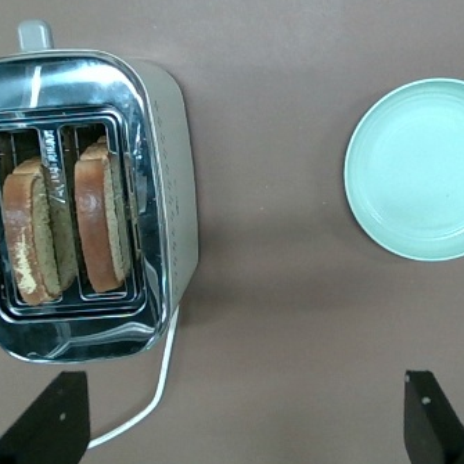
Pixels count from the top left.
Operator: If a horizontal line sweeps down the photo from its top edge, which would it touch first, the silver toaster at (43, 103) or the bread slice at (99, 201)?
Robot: the silver toaster
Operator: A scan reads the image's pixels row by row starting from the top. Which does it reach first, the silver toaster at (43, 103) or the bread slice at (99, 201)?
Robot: the silver toaster
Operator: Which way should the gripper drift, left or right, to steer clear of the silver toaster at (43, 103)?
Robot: right
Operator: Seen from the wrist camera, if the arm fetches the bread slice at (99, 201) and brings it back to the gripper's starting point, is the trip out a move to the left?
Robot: yes
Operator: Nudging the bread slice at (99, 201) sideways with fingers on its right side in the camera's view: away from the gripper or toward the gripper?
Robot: away from the gripper
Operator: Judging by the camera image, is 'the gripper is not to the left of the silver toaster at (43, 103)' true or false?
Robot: true
